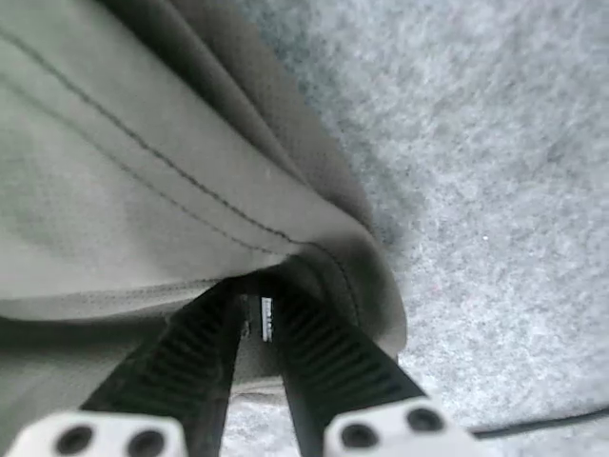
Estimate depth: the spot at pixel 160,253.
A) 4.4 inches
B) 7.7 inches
A) 4.4 inches

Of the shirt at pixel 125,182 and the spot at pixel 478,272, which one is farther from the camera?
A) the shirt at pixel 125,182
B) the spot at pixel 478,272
B) the spot at pixel 478,272

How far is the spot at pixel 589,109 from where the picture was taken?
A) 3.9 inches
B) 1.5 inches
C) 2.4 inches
A) 3.9 inches

